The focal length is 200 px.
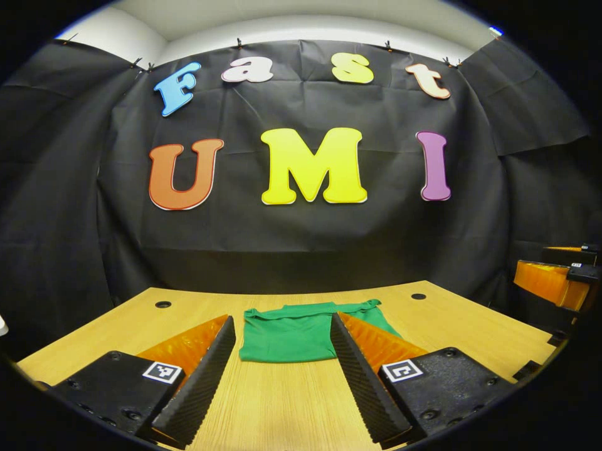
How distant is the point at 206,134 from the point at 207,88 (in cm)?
26.3

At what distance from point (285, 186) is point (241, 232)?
19.9 centimetres

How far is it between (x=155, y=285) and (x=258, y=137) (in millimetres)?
698

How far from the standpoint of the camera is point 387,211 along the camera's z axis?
588 mm

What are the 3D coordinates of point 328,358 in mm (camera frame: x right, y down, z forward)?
(59, 285, 300)

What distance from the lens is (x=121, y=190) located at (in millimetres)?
494

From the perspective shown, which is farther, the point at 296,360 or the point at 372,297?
the point at 372,297

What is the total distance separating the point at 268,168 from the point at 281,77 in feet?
1.417

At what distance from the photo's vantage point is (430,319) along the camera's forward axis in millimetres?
390

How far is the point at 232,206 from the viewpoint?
57.1 cm

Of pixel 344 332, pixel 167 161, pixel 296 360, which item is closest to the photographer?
pixel 344 332

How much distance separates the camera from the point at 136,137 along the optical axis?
50.5 centimetres

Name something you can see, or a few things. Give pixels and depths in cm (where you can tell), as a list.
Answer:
- wooden table [450, 326]
- green shirt [293, 335]: 38.0 cm

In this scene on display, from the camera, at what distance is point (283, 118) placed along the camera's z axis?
1.852 feet

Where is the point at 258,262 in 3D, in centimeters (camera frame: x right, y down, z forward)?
(-12.8, 12.7, 58.1)

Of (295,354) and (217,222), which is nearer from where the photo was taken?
(295,354)

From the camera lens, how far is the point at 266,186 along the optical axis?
22.72 inches

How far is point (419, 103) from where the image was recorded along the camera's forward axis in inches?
23.00
